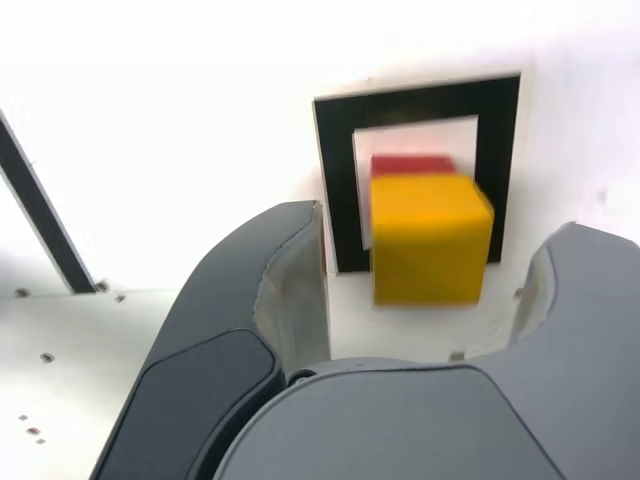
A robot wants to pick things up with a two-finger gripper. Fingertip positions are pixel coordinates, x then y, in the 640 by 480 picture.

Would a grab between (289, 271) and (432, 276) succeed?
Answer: No

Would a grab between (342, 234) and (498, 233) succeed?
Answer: Yes

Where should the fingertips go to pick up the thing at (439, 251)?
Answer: [[345, 229], [496, 224]]

